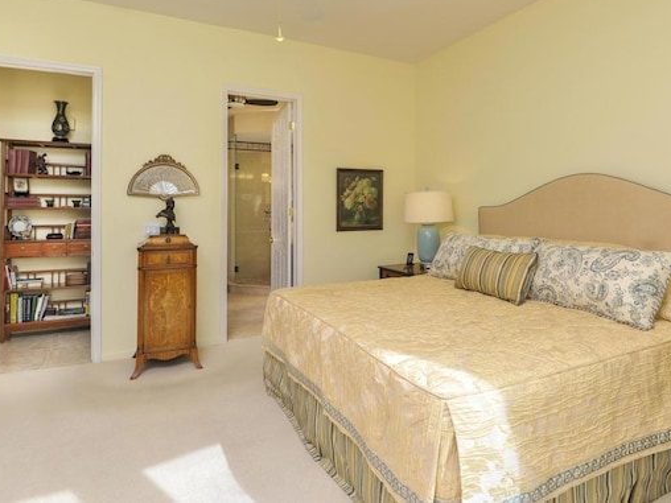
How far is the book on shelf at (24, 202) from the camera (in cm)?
427.0
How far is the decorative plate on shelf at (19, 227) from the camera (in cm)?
431.2
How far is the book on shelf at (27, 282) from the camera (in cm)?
434.0
